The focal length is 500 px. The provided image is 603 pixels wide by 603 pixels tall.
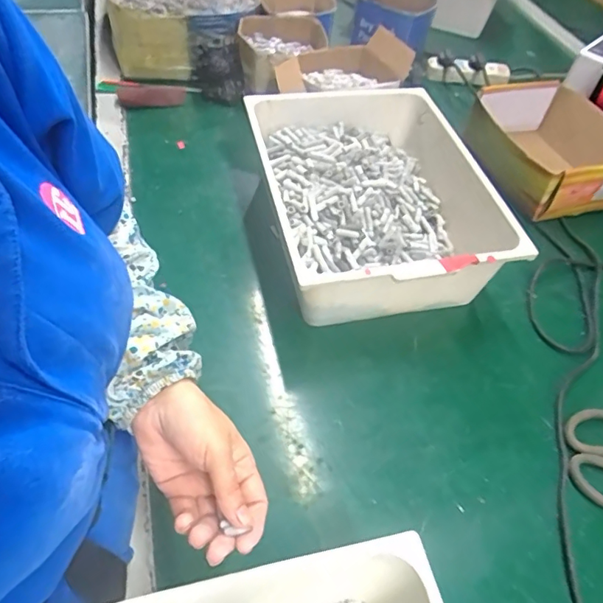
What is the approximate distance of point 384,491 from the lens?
1.652ft

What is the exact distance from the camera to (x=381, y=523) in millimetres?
485

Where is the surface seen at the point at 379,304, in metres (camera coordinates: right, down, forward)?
(0.095, 0.003, 0.609)

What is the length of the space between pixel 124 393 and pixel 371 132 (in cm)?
59.9

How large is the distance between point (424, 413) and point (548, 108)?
2.260 feet

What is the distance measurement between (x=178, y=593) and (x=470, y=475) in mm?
317

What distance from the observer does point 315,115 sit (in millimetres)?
769

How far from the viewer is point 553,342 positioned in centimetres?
63.4

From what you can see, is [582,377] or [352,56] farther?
[352,56]

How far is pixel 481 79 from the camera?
102.4 cm

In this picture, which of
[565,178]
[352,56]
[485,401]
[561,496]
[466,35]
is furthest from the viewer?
[466,35]

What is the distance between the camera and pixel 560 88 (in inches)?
35.70

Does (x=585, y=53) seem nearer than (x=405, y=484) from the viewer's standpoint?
No

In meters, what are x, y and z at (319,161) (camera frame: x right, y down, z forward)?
(0.024, -0.189, 0.679)

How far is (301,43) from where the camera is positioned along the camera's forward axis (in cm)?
91.4

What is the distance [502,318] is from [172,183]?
0.528 m

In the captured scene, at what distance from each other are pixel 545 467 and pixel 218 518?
364 mm

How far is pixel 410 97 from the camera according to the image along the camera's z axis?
0.780 metres

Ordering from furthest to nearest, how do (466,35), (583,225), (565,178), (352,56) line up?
(466,35), (352,56), (583,225), (565,178)

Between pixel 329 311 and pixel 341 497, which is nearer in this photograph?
pixel 341 497

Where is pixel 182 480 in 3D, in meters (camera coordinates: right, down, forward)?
(-0.084, 0.127, 0.354)

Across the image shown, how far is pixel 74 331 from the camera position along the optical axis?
257 millimetres

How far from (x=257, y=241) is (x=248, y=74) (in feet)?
1.164
